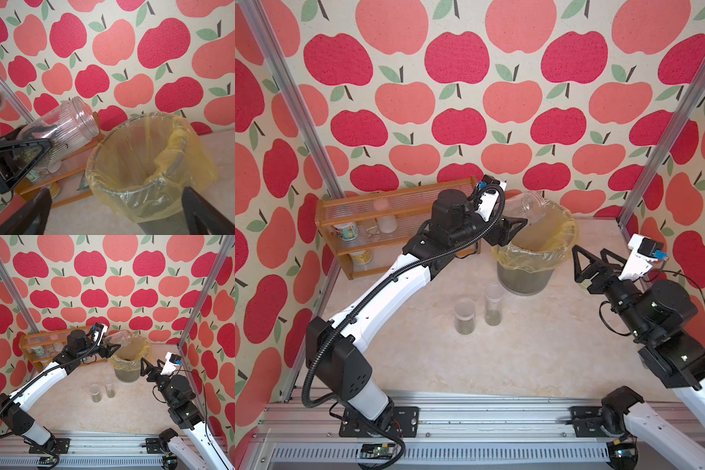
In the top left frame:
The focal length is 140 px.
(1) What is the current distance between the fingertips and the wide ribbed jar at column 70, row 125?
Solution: 0.143 metres.
